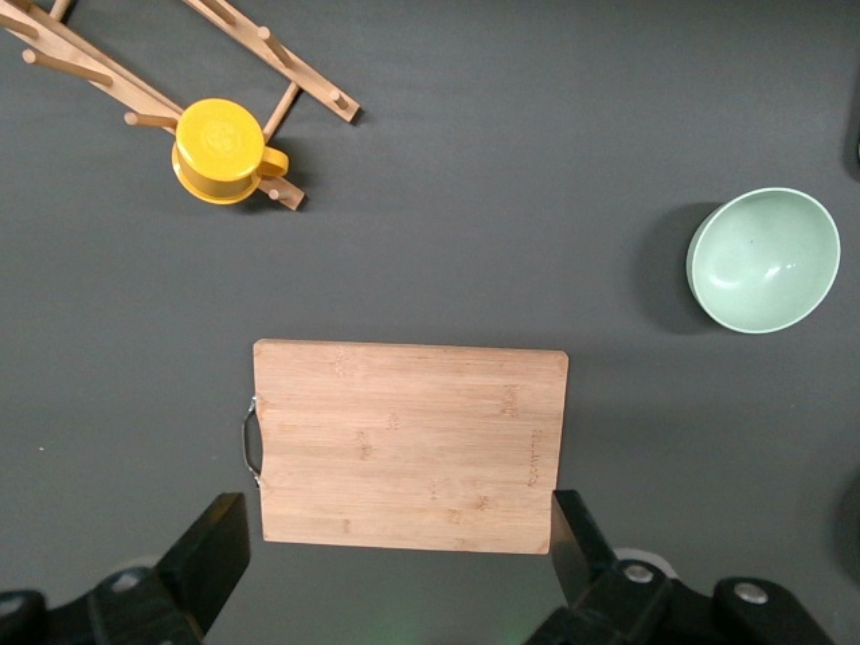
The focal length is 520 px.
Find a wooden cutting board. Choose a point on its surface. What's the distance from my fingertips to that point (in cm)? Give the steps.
Where the fingertips would meet: pixel (401, 525), depth ~ 16.4 cm
Wooden cutting board: pixel (401, 446), depth ~ 56.8 cm
Forward = object depth - fingertip depth = 56.8 - 16.4 = 40.4 cm
Right of the fingertips ~ -2.6 cm
Down from the fingertips ~ 6.7 cm
Distance = sqrt(forward**2 + right**2 + down**2) = sqrt(40.4**2 + (-2.6)**2 + 6.7**2) = 41.0 cm
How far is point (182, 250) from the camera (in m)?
0.539
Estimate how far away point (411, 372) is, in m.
0.550
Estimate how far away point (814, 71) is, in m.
0.489
